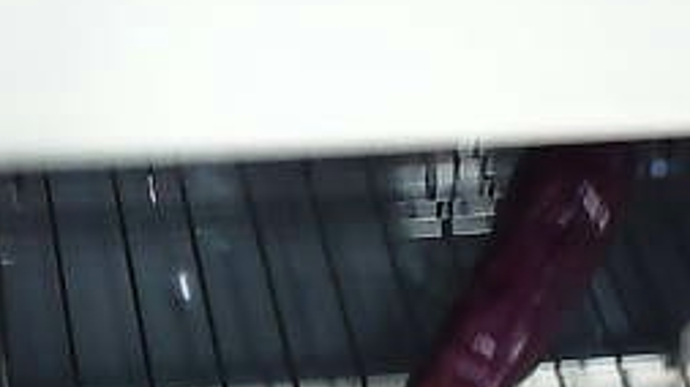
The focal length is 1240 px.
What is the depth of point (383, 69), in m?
0.304
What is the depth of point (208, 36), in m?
0.301
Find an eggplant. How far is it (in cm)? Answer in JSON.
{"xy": [560, 205], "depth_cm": 40.0}
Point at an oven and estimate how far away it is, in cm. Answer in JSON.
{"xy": [227, 14], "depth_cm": 30.6}
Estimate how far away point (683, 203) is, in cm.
46.2
